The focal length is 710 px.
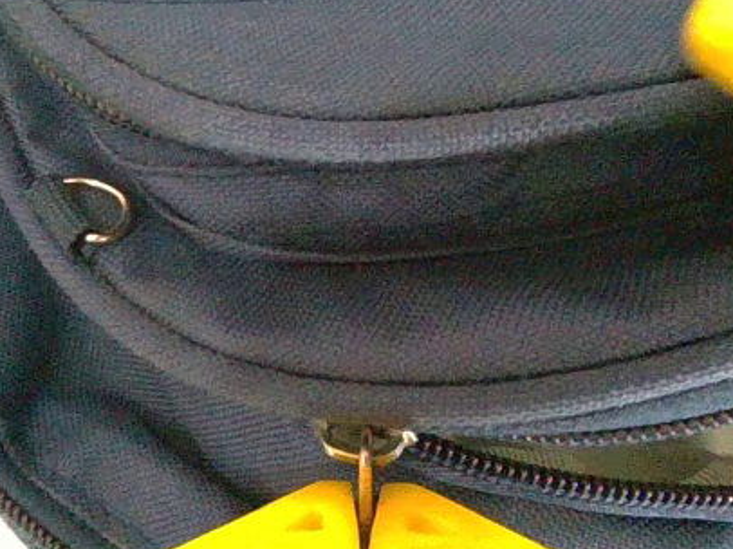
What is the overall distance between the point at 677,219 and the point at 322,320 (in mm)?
46

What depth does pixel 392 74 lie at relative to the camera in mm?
85

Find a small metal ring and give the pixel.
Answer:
[94, 210]

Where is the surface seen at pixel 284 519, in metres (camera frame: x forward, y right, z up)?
(0.079, -0.009, -0.028)

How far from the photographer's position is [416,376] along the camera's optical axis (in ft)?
0.29

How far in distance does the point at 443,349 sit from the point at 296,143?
31 millimetres

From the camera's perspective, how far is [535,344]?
8.8cm

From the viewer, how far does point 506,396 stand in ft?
0.28

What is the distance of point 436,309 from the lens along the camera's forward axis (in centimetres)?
9.1

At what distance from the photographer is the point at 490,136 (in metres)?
0.08

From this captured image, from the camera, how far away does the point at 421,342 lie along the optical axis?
0.295 feet

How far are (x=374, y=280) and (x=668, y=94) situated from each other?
0.135 ft

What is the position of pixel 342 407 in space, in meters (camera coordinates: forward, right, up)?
(0.090, -0.003, -0.017)

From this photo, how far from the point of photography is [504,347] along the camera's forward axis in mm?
88
